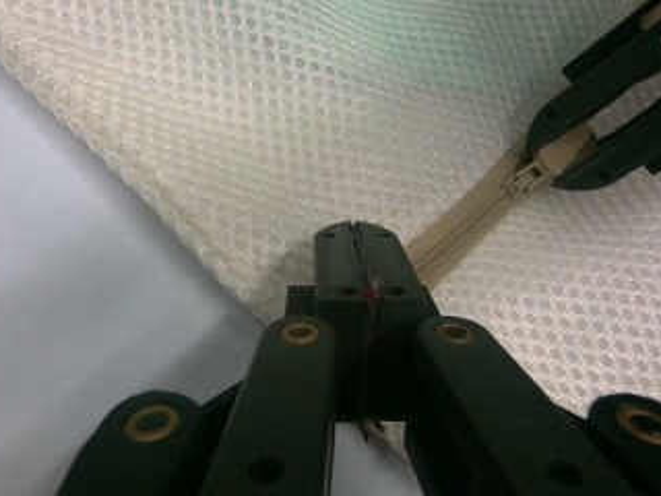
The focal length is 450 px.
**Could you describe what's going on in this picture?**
A dark robotic gripper with closed fingers is in the foreground, over a whitish mesh fabric item lying on a pale, smooth surface. At the upper right, a second dark gripper is holding the pull end of a beige zipper on the fabric.

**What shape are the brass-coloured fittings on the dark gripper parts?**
They are round, like small rings.

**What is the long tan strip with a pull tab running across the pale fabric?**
A zipper

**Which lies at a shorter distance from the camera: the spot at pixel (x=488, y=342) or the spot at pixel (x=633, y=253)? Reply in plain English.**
Going with the spot at pixel (x=488, y=342).

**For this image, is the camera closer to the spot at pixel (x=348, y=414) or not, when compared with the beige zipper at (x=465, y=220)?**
Yes.

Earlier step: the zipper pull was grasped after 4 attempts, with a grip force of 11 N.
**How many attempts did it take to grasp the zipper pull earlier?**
It took 4 attempts to grasp the zipper pull.

